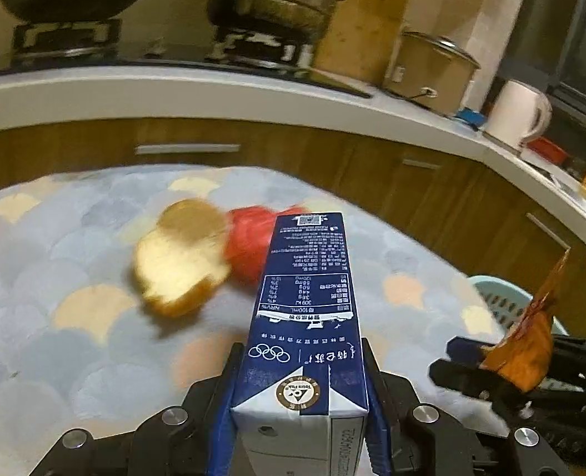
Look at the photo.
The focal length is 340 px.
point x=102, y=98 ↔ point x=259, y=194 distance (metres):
0.22
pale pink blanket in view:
no
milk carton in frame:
yes
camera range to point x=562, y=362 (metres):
0.16
